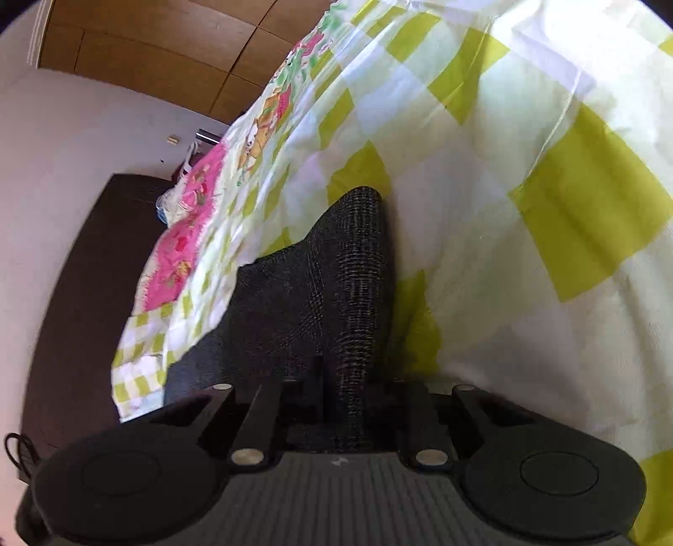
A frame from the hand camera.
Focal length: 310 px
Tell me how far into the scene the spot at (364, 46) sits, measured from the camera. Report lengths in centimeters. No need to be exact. 29
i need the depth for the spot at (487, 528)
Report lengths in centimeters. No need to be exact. 4
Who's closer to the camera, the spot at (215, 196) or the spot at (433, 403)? spot at (433, 403)
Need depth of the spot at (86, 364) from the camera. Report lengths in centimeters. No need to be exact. 86
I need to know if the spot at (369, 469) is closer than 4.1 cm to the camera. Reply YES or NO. NO
